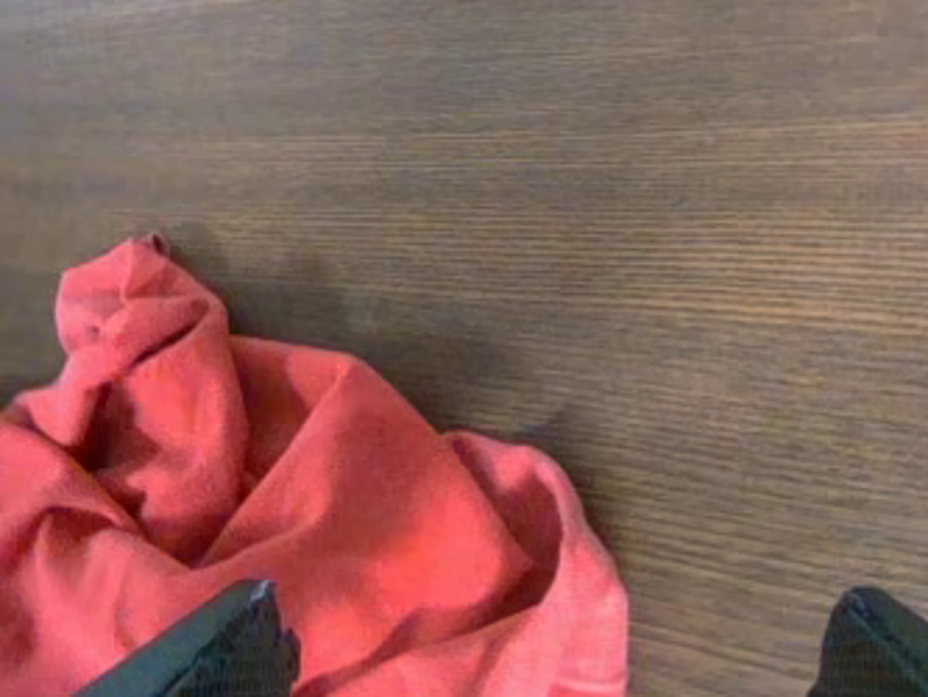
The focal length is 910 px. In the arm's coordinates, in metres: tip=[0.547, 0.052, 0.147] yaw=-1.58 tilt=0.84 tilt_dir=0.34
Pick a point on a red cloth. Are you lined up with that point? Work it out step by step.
Red cloth: at (12, 539)
Going straight down, the gripper lands at: (770, 630)
Gap right in the image ≈ -0.238 m
Gap up in the image ≈ 0.026 m
Image right, in the arm's axes = (cos(yaw), sin(yaw)) = (cos(-1.58), sin(-1.58)) = (-0.009, -1.000)
Image up, in the arm's axes = (-sin(yaw), cos(yaw)) = (1.000, -0.009)
Move = gap right × image right + gap up × image up = -0.238 × (-0.009, -1.000) + 0.026 × (1.000, -0.009) = (0.028, 0.238) m
Target = tip + move = (0.547, 0.052) + (0.028, 0.238) = (0.575, 0.290) m
Length of the move = √(0.028² + 0.238²) = 0.240 m
Lined up (within 0.02 m)? 0.240 ≥ 0.02, so no
